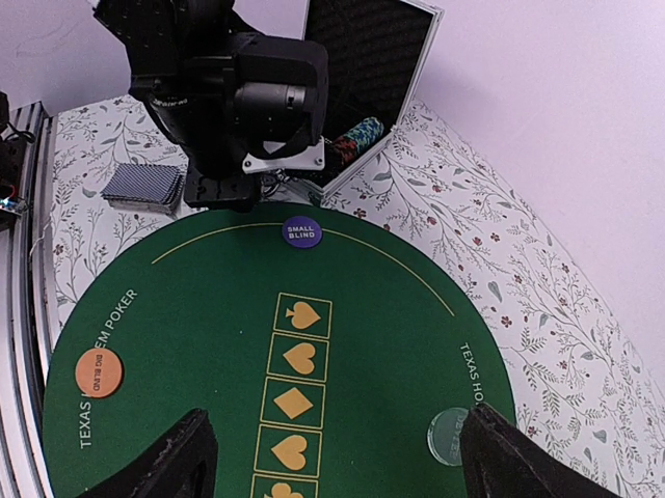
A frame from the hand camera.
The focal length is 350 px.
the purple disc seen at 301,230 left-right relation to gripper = left
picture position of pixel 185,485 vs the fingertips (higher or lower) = lower
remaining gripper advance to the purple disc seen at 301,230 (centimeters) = 32
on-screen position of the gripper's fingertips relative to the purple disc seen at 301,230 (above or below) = below
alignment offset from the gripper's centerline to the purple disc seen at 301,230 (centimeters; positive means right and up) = (-4, -7)
